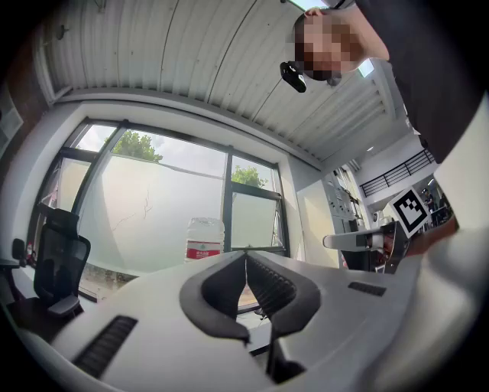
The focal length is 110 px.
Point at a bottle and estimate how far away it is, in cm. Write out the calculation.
Location: (204, 239)
Endpoints: (186, 238), (223, 238)
Span in the image = 223 - 186 = 37 px
Actual span ≈ 22.1 cm
Depth = focal length * actual span / span in the image = 110 * 22.1 / 37 = 65.7 cm
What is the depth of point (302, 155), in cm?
202.8
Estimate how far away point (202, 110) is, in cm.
124.7
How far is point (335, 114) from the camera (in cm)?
133.7
